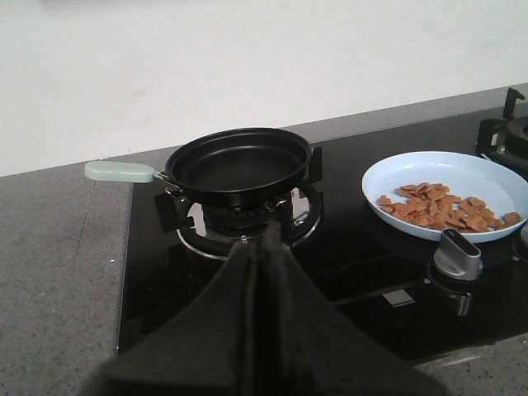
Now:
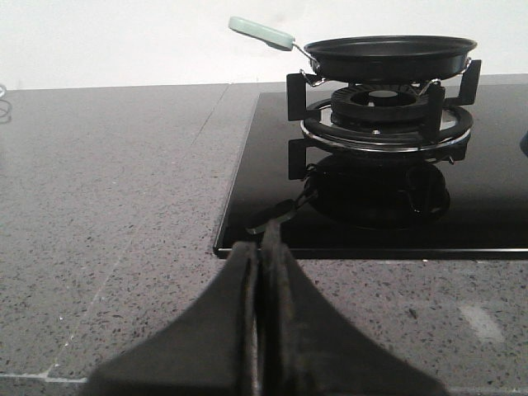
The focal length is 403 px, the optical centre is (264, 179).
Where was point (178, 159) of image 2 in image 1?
[58, 304]
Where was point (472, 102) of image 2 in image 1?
[320, 178]
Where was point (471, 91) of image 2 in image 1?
[318, 172]
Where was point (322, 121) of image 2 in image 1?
[196, 227]
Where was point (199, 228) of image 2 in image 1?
out of view
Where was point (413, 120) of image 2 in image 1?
[273, 222]
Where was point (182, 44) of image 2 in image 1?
[40, 130]
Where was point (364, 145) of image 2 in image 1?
hidden
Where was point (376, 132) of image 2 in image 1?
[244, 238]
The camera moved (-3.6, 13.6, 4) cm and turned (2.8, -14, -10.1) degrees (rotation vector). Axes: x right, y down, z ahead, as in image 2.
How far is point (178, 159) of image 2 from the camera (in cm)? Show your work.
Same point in image 1: (58, 304)
Lens distortion: small
With the camera's turn undone = (58, 304) rotated by (-2.8, 14, 10.1) degrees = (150, 286)
Disparity in y = 286 - 159 = 127 px
Pixels from centre = 286 - 179 = 107 px
Depth = (focal length * move down - pixels from centre * move ahead) / disparity = (403 * 13.6 - 107 * 4) / 127 = (5480.8 - 428) / 127 = 5052.8 / 127 = 39.8 cm
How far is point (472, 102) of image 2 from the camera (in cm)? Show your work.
Same point in image 1: (320, 178)
Lens distortion: small
With the camera's turn undone = (320, 178) rotated by (-2.8, 14, 10.1) degrees = (423, 218)
Disparity in y = 218 - 102 = 116 px
Pixels from centre = 218 - 179 = 39 px
Depth = (focal length * move down - pixels from centre * move ahead) / disparity = (403 * 13.6 - 39 * 4) / 116 = (5480.8 - 156) / 116 = 5324.8 / 116 = 45.9 cm
